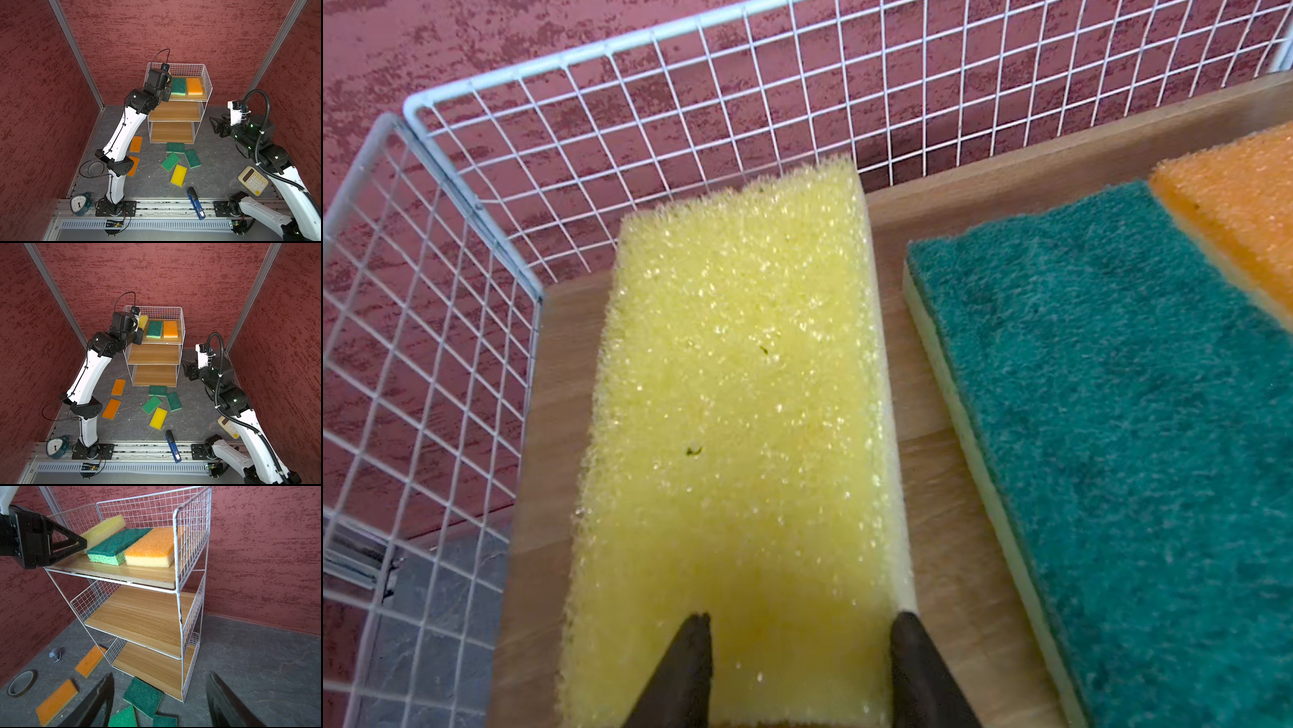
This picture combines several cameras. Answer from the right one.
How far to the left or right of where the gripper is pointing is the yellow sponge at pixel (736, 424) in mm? Probably 12 millimetres left.
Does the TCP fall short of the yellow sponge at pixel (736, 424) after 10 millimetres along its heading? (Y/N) Y
